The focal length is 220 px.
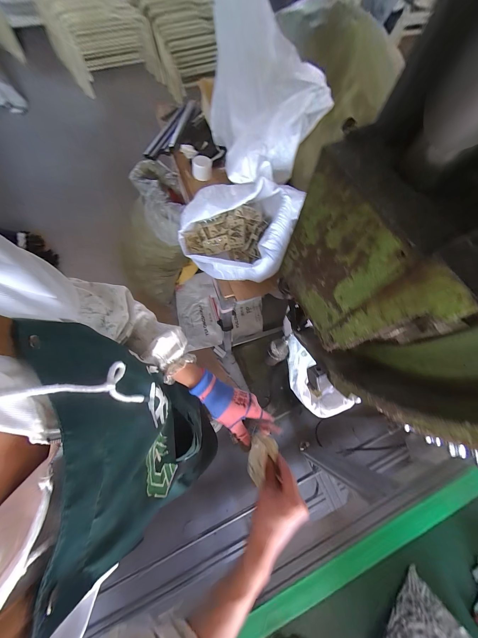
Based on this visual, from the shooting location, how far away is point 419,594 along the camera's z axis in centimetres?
42.8

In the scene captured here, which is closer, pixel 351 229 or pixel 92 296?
pixel 351 229

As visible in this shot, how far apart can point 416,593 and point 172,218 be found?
4.694 feet

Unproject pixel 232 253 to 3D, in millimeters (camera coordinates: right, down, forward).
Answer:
(-18, -192, 650)

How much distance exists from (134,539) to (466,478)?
2.294 ft

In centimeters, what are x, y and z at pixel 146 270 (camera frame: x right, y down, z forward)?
(-55.0, -29.1, 132.6)

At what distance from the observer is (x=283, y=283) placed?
0.840 ft

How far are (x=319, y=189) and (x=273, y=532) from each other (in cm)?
40.7

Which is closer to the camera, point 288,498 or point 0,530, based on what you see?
point 0,530

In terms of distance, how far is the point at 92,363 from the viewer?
0.768ft

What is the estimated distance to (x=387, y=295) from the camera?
120mm

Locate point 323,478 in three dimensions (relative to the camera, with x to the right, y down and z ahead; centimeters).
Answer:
(42.1, 79.0, 110.0)

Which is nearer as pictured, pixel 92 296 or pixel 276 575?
pixel 92 296

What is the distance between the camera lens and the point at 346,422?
1298mm

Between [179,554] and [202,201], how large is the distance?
1383 mm

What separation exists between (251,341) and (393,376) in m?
1.165

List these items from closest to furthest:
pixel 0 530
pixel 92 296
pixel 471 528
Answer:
pixel 0 530, pixel 92 296, pixel 471 528

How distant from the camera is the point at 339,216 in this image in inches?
5.07

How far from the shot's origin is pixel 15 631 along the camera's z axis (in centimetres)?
13.3

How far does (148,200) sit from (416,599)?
1.564 meters

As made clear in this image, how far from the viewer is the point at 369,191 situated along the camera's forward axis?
11.1 cm

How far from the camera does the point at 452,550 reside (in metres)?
0.467

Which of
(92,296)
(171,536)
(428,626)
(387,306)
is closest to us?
(387,306)
